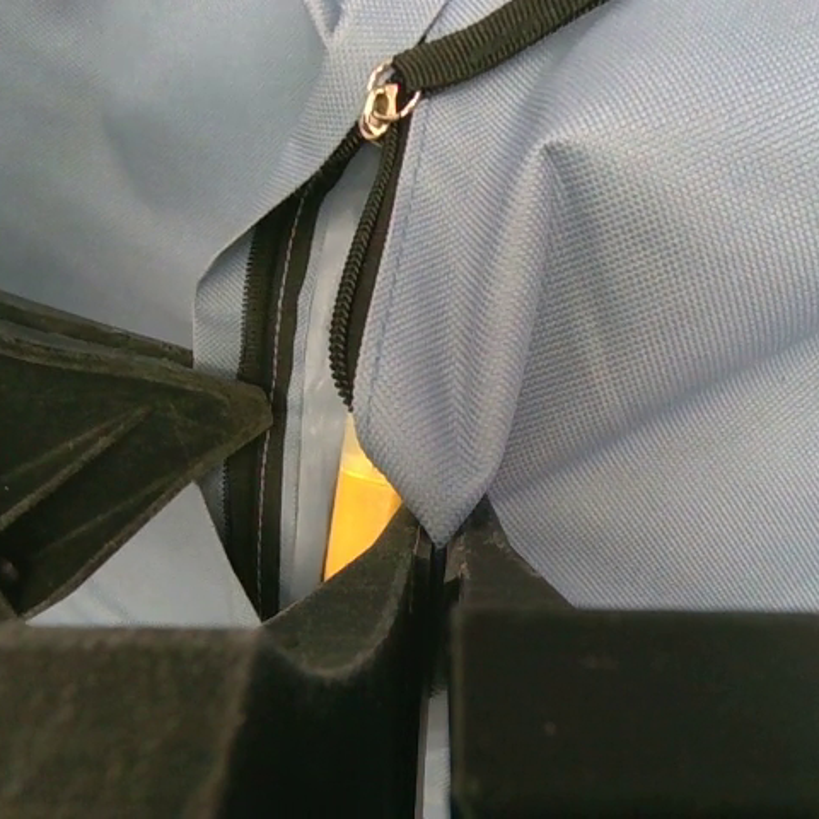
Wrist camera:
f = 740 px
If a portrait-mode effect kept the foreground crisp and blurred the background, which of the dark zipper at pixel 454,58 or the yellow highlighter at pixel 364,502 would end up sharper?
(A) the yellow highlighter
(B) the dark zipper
(B) the dark zipper
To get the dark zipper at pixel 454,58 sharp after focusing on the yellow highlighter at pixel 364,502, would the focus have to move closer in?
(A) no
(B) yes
(B) yes
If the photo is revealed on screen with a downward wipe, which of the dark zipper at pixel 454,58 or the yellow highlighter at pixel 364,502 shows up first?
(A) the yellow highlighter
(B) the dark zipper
(B) the dark zipper
